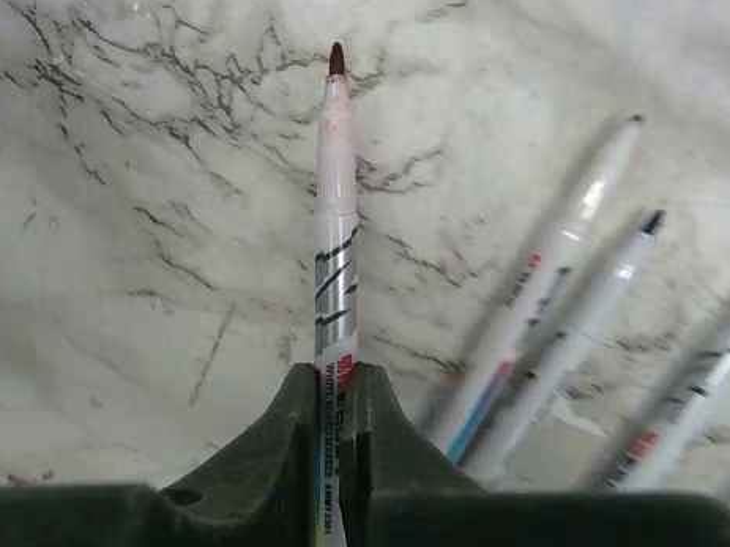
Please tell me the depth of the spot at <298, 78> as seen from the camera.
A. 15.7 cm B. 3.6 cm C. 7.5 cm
A
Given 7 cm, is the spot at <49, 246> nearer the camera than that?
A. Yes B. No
B
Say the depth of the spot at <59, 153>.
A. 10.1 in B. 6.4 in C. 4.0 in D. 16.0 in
B
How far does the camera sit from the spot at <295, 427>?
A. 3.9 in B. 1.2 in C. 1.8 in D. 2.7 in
A
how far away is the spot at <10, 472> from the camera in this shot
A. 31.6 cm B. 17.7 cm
B
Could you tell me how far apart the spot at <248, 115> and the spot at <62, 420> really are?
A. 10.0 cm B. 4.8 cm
A
